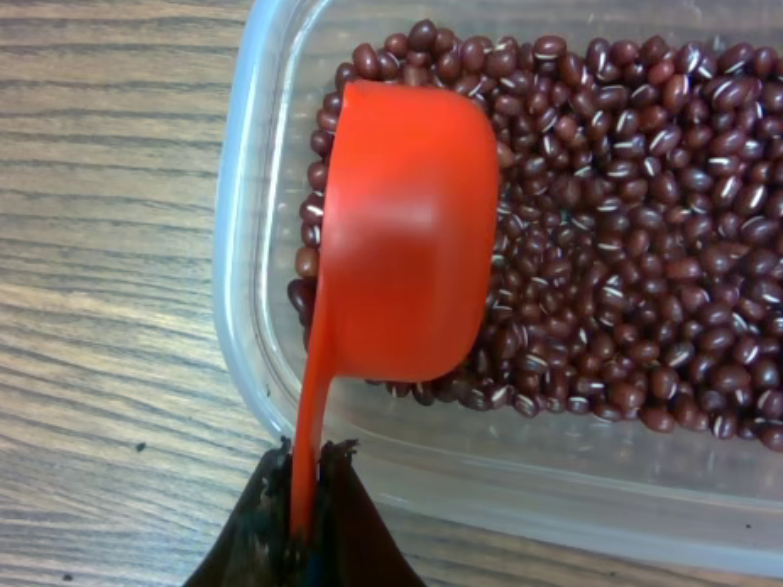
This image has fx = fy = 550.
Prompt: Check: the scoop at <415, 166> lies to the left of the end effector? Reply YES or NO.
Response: NO.

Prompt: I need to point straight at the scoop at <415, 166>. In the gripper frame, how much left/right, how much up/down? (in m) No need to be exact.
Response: Aligning the claw with the scoop at <415, 166> in the gripper's frame takes 0.02 m to the right and 0.05 m up.

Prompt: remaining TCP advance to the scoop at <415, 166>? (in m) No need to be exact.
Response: Depth-wise, along the approach, the scoop at <415, 166> lies in front of the fingers by 0.02 m.

